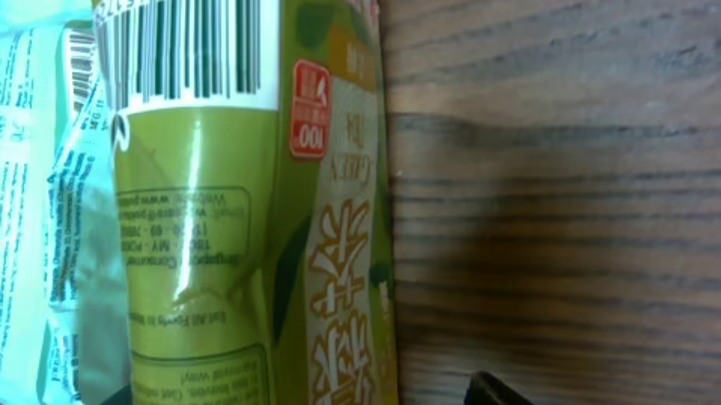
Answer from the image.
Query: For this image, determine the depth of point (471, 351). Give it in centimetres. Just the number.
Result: 11.8
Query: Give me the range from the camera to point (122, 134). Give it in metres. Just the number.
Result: 0.068
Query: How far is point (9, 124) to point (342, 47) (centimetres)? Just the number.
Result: 10.6
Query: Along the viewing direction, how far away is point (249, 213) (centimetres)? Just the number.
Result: 6.7
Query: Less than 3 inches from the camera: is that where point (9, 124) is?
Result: No.
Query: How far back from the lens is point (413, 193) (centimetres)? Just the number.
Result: 12.2
